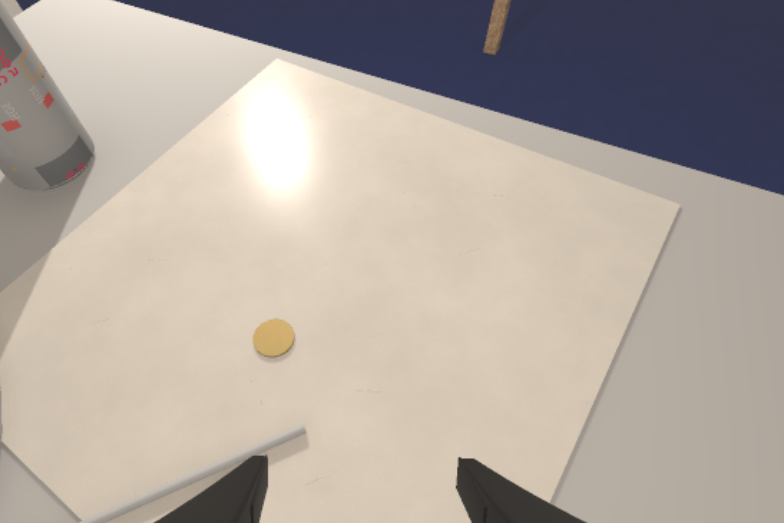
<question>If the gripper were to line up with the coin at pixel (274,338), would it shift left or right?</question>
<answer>left</answer>
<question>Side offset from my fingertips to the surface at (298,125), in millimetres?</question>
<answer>left by 37</answer>
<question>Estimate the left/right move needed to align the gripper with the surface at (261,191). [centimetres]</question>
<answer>left by 6.1</answer>
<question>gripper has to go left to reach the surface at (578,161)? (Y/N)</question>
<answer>N</answer>
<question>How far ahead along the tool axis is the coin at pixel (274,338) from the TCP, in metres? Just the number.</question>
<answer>0.114</answer>
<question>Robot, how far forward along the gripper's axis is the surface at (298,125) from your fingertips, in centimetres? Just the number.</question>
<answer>23.8</answer>
